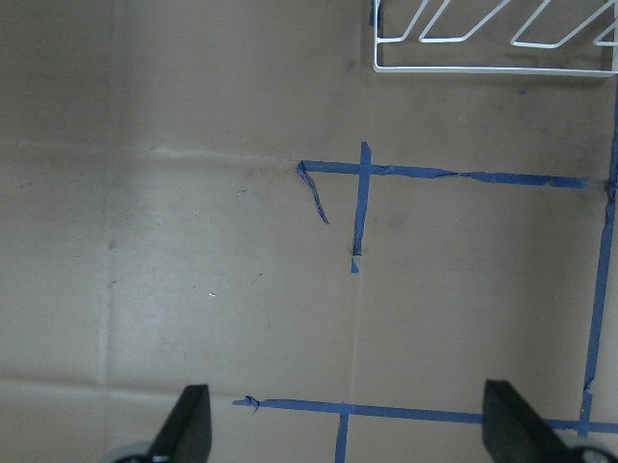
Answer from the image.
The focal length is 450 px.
The spot at <14, 148> has a depth from the camera of 44.1cm.
The camera's distance to the spot at <372, 183> comes out to 43.6cm.
Seen from the camera, the spot at <565, 257> lies at a depth of 43.6cm.
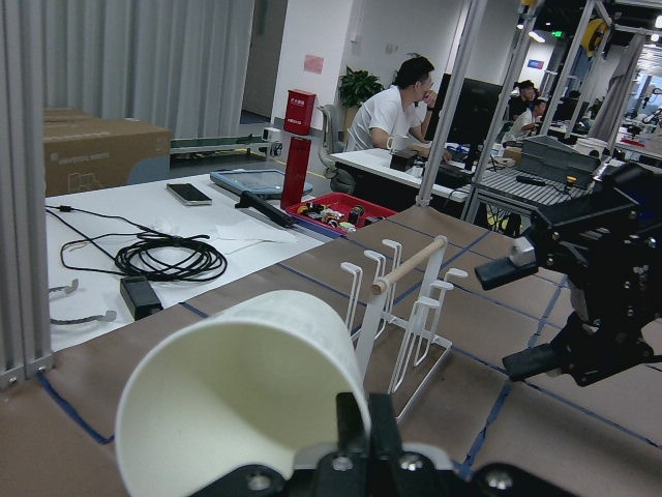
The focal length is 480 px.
The spot at <486, 400> has a depth from the camera of 67.9cm.
The camera's distance to the spot at <137, 432> comes out to 16.0cm.
Seen from the camera, the spot at <537, 149> lies at a depth of 235.6cm.
